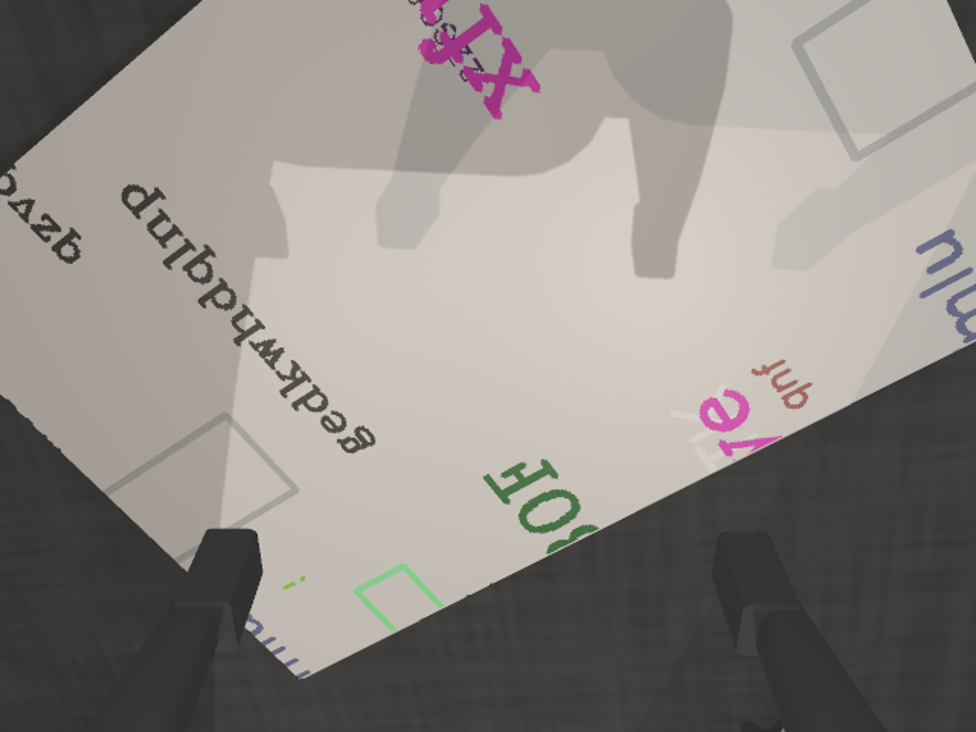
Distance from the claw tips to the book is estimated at 6.3 centimeters.
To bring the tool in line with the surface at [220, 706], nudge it left.
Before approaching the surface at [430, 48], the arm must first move 1.0 centimeters to the left and 5.8 centimeters up.
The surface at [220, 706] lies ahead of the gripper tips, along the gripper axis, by 7.8 centimeters.
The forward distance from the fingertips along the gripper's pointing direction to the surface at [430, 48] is 6.1 centimeters.
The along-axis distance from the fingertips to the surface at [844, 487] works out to 6.9 centimeters.
